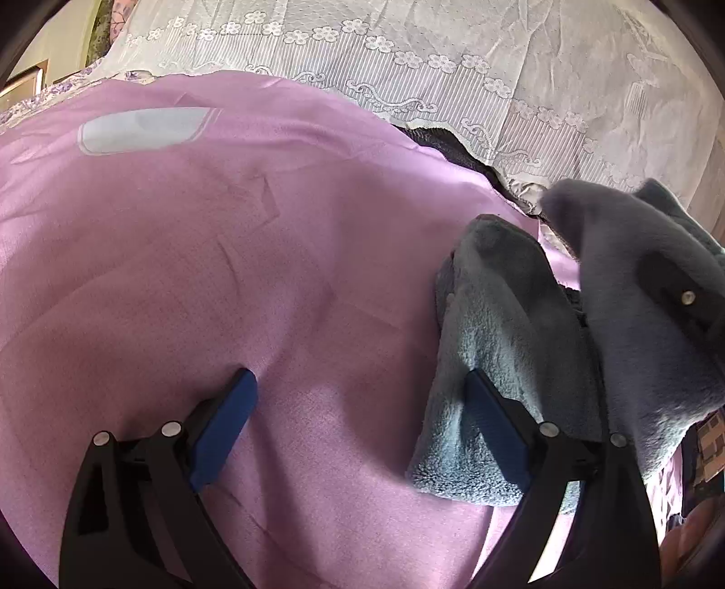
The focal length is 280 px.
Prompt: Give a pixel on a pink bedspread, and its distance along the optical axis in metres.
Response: (x=227, y=272), 0.12m

